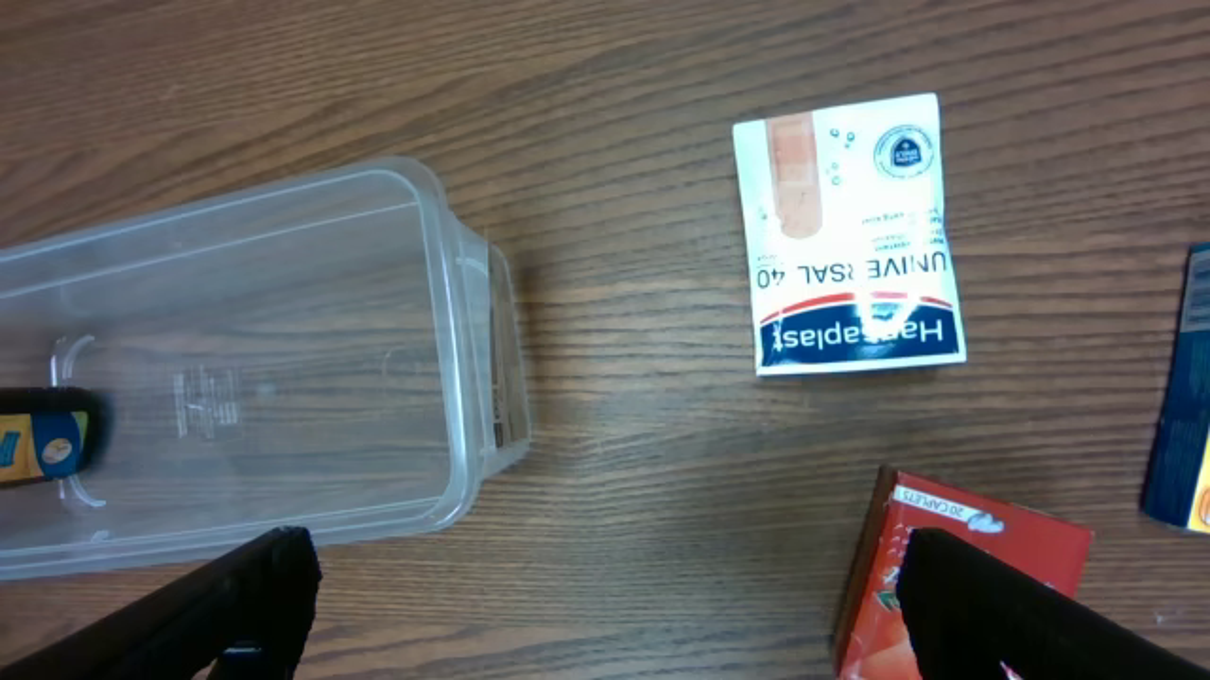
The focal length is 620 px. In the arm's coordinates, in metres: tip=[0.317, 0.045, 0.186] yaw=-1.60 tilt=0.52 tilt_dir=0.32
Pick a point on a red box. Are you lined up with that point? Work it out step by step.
Red box: pixel (1023, 537)
Where the gripper would land: (681, 434)
Gap right in the picture ≈ 0.128 m
Gap up in the picture ≈ -0.031 m
Picture right, in the arm's axes = (cos(yaw), sin(yaw)) = (cos(-1.60), sin(-1.60)) = (-0.029, -1.000)
Picture up, in the arm's axes = (-sin(yaw), cos(yaw)) = (1.000, -0.029)
Move = gap right · picture right + gap up · picture up = 0.128 · (-0.029, -1.000) + (-0.031) · (1.000, -0.029) = (-0.035, -0.127) m
Target = tip + move = (0.317, 0.045) + (-0.035, -0.127) = (0.282, -0.082) m
Length of the move = √((-0.035)² + (-0.127)²) = 0.132 m
Lined up (within 0.02 m)? 0.132 ≥ 0.02, so no
